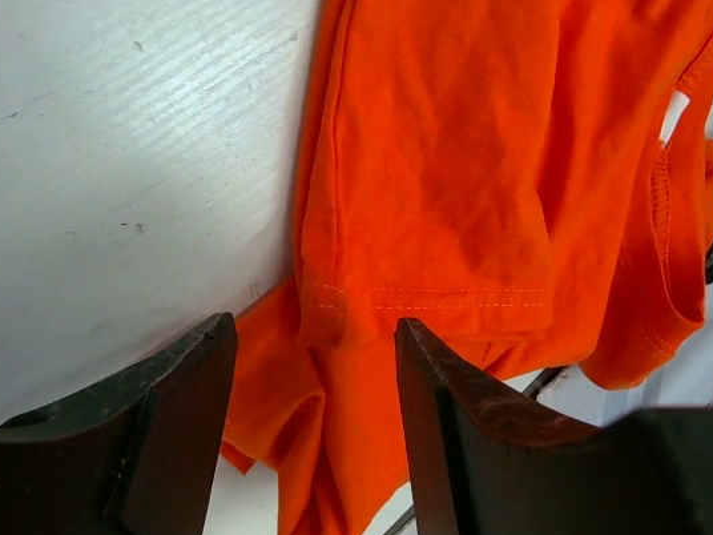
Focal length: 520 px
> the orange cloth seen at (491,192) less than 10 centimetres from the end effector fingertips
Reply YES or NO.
YES
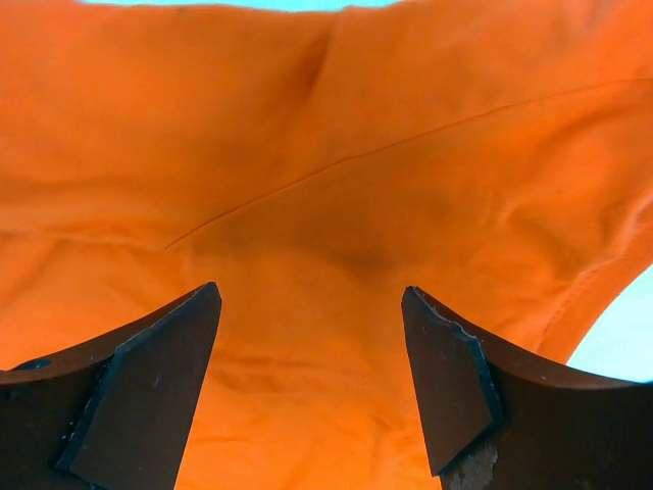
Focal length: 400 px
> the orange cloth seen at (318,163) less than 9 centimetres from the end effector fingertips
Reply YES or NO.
YES
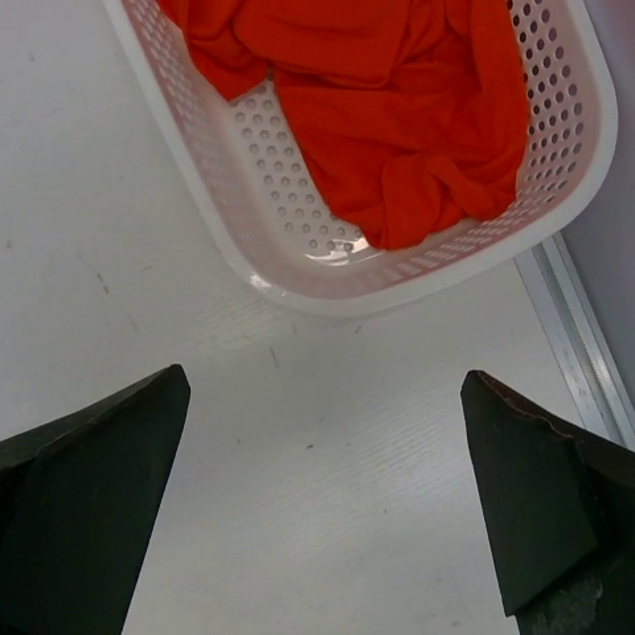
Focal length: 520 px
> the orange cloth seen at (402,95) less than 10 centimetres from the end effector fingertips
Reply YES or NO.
NO
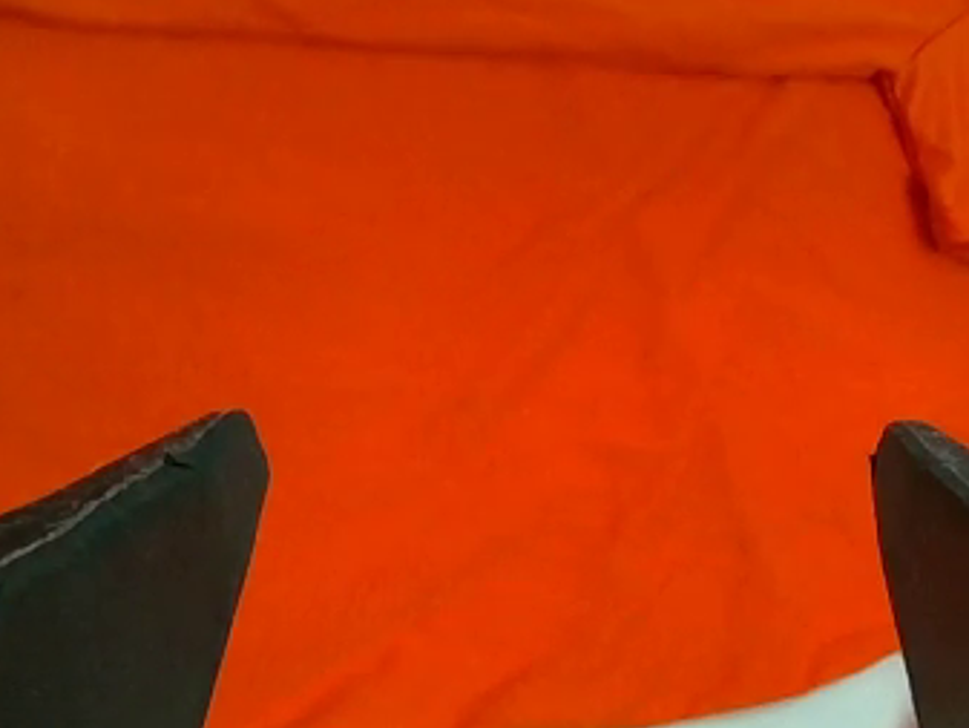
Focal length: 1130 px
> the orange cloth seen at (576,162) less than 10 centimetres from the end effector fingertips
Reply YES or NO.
NO
